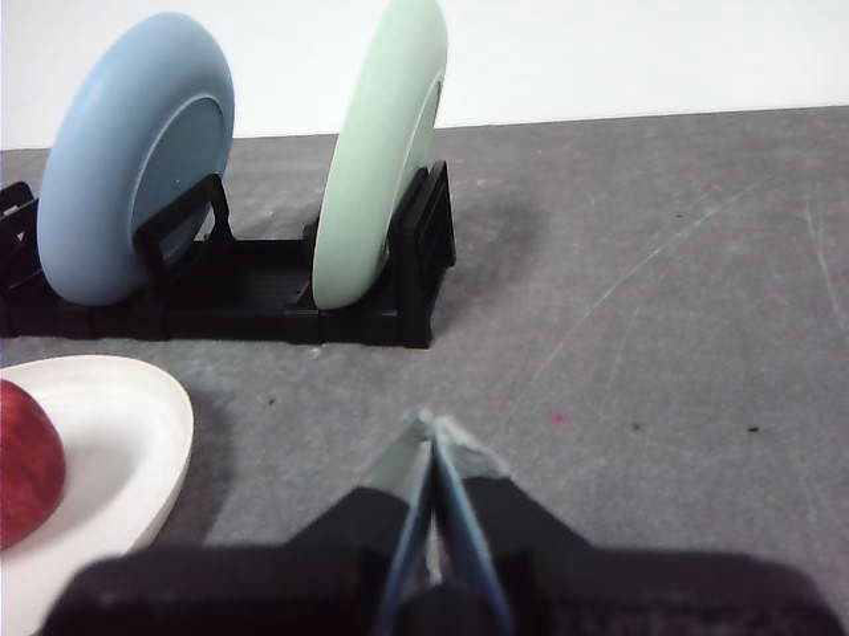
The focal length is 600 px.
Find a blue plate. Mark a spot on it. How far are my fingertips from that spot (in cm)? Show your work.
Where the fingertips would meet: at (434, 431), depth: about 13.4 cm
Blue plate: at (134, 159), depth: about 32.7 cm
Ahead = object depth - fingertip depth = 32.7 - 13.4 = 19.3 cm
Right of the fingertips: about -16.3 cm
Down from the fingertips: about -11.1 cm
Straight-line distance = sqrt(ahead^2 + right^2 + down^2) = sqrt(19.3^2 + (-16.3)^2 + (-11.1)^2) = 27.6 cm
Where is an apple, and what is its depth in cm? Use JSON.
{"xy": [24, 481], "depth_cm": 25.3}
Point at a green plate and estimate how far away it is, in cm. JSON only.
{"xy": [378, 164], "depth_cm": 28.3}
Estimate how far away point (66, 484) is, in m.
0.299
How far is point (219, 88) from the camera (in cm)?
39.7
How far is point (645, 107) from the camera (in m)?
0.704
